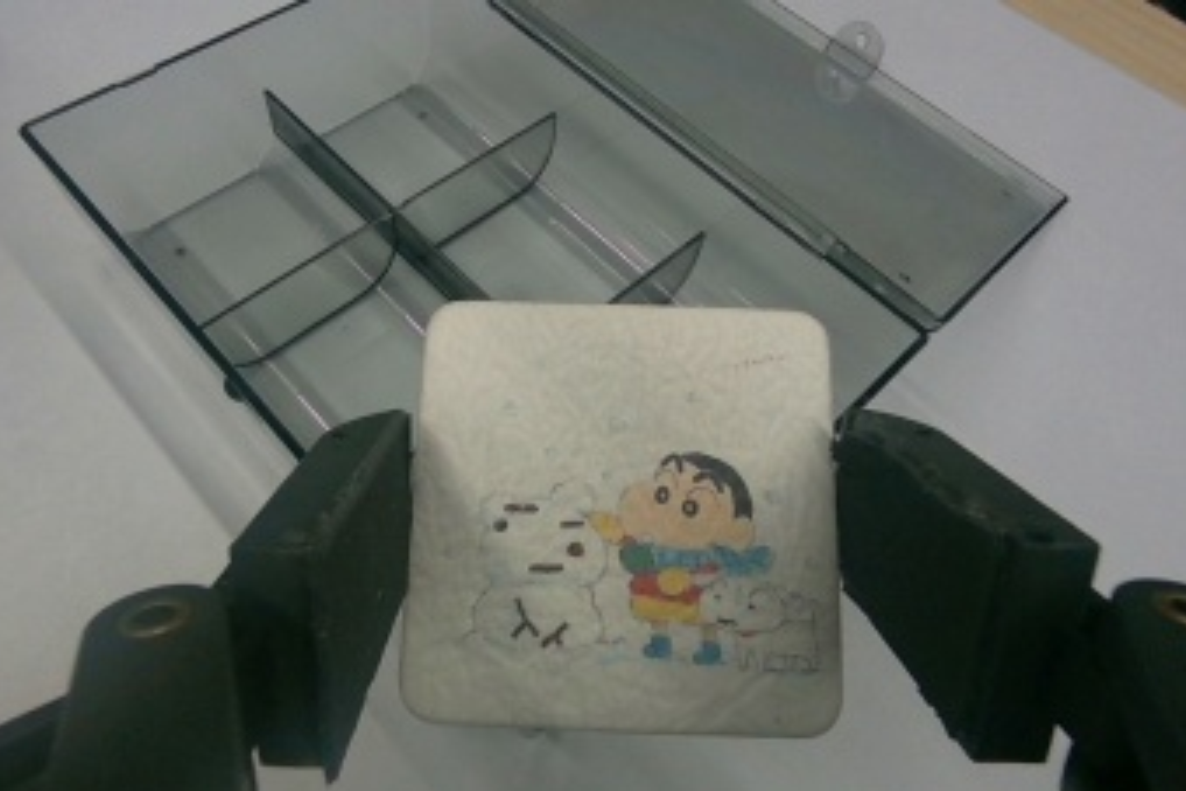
Which of the lid @ [767, 96] and the cartoon card is at the greater distance from the camera?
the lid

I need the width of the cartoon card. (in cm)
5.2 centimeters

Based on this photo, what's the distance between the lid @ [767, 96] and the cartoon card @ [624, 600]? (in cm)
23.3 centimeters

